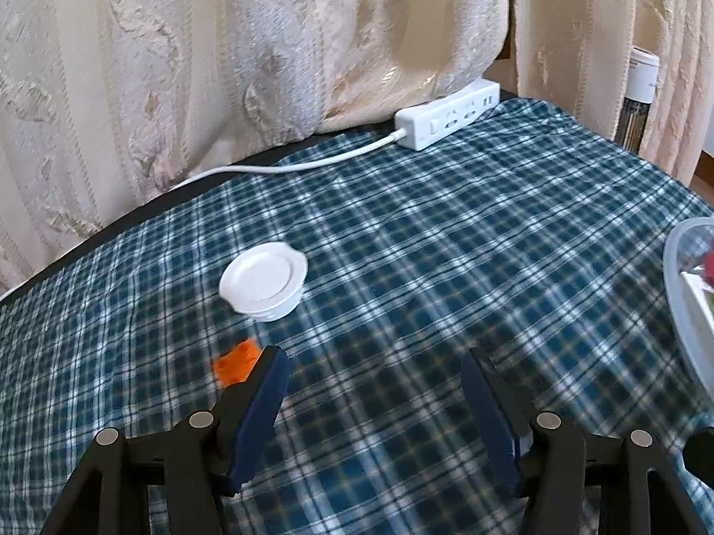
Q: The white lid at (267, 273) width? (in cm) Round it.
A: Roughly 7 centimeters.
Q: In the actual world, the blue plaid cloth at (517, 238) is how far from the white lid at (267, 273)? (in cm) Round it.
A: My estimate is 19 centimeters.
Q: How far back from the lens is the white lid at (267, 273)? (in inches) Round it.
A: The white lid at (267, 273) sits about 9 inches away.
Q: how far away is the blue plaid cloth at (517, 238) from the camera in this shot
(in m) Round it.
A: Its depth is about 0.25 meters.
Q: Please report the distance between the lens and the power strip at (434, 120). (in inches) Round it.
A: The camera is 14 inches from the power strip at (434, 120).
